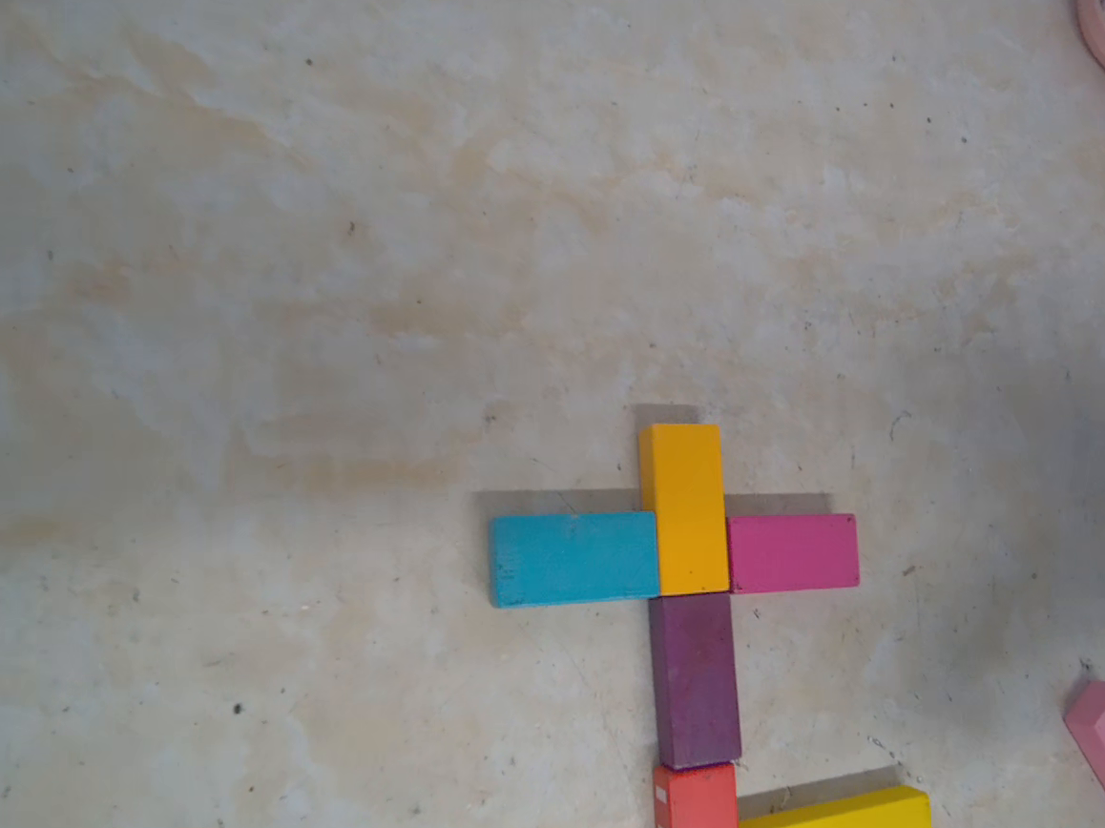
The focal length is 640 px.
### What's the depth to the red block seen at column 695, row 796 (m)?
0.231 metres

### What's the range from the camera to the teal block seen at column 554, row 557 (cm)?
22.1 centimetres

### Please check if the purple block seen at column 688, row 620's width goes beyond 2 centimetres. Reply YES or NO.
YES

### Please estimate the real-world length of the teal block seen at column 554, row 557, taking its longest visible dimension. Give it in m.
0.060 metres

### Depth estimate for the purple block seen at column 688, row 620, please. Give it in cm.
23.7 centimetres

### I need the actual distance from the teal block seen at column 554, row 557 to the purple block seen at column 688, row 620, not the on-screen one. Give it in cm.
5.6 centimetres

